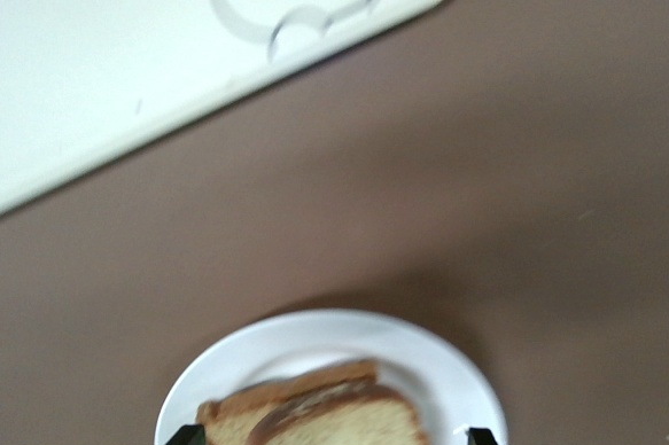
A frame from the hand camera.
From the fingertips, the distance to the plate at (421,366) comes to 11.6 cm.
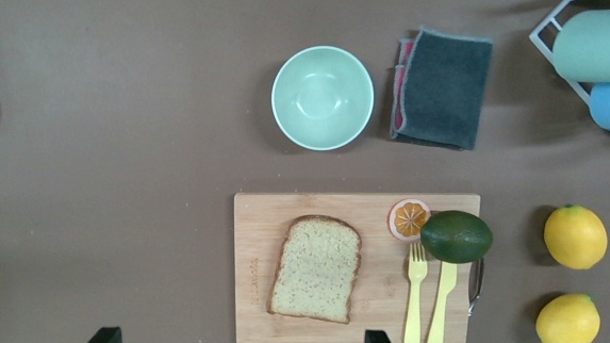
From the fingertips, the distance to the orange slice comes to 43.3 cm.
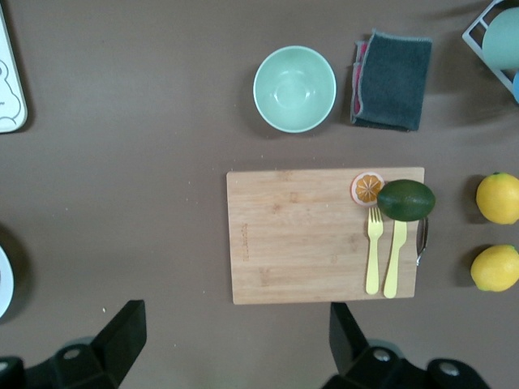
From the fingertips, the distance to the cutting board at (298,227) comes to 38.1 cm.
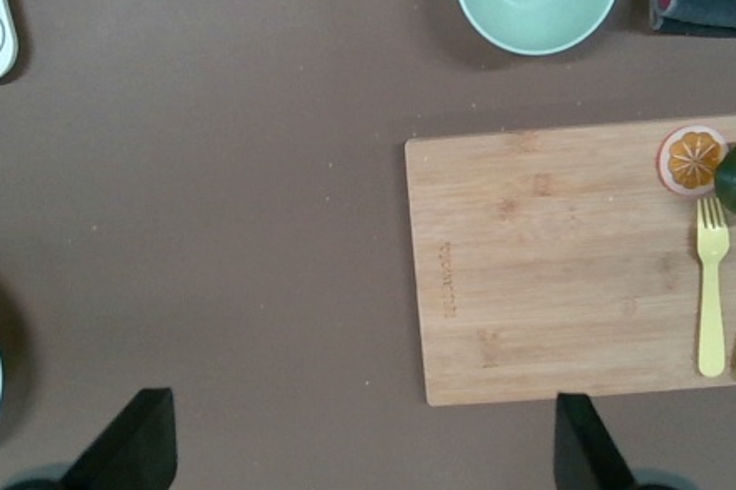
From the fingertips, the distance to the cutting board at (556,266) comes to 40.9 cm.
